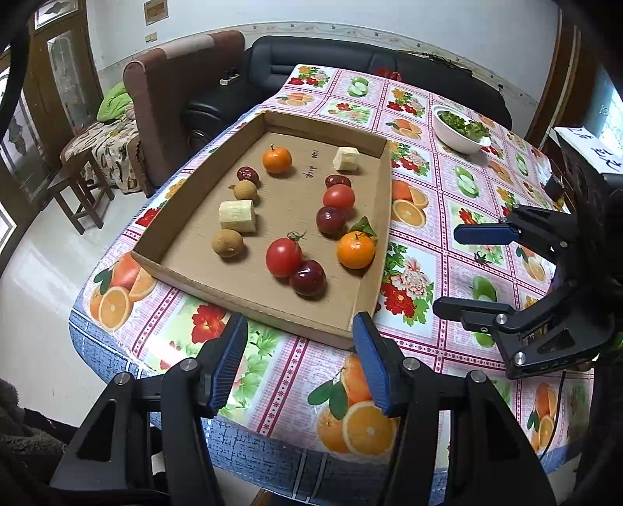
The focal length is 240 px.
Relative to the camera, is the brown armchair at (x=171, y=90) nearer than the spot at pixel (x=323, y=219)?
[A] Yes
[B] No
[B] No
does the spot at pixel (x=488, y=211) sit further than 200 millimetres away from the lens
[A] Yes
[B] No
[A] Yes
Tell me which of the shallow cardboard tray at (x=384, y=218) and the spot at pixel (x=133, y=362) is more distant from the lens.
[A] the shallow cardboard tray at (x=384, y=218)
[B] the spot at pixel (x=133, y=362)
[A] the shallow cardboard tray at (x=384, y=218)
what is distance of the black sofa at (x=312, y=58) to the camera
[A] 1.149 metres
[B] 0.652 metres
[A] 1.149 metres
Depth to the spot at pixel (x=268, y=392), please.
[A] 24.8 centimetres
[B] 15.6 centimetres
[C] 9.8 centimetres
[B] 15.6 centimetres
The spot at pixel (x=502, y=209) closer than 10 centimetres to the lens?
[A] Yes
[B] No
[B] No
